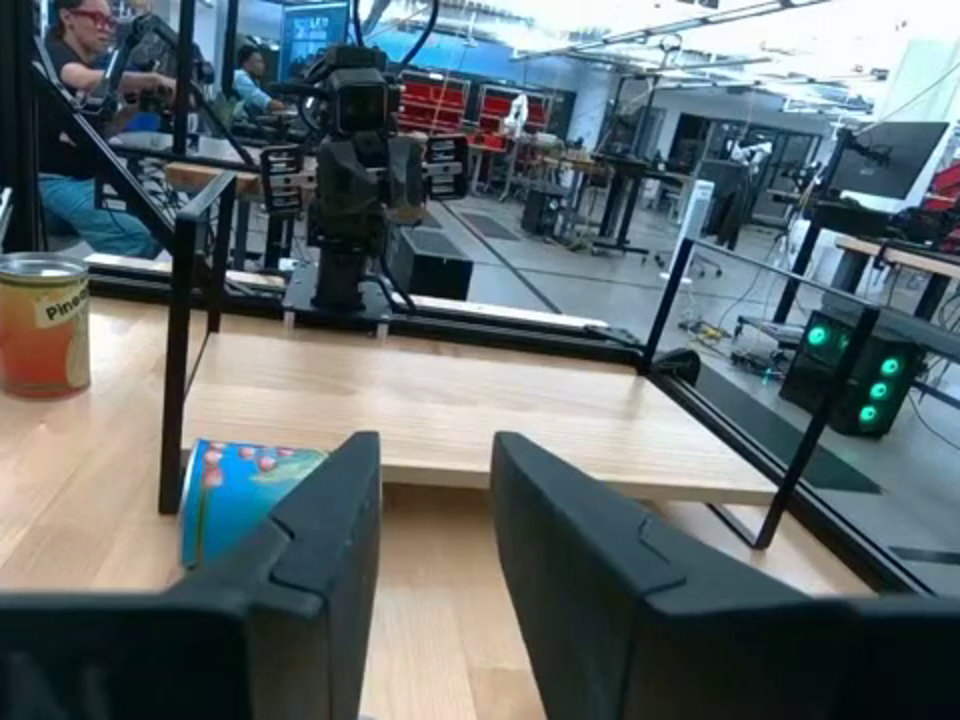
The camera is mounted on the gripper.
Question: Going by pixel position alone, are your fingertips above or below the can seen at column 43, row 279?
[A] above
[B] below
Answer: B

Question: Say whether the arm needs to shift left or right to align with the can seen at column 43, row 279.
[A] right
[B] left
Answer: B

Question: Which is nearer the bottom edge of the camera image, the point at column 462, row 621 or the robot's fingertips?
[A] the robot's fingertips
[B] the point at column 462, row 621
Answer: B

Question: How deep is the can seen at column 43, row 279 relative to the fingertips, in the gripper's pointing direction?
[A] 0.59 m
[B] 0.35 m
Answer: B

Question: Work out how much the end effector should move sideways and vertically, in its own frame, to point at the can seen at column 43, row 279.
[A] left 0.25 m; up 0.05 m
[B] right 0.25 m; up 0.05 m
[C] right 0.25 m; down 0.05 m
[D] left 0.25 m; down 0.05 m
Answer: D

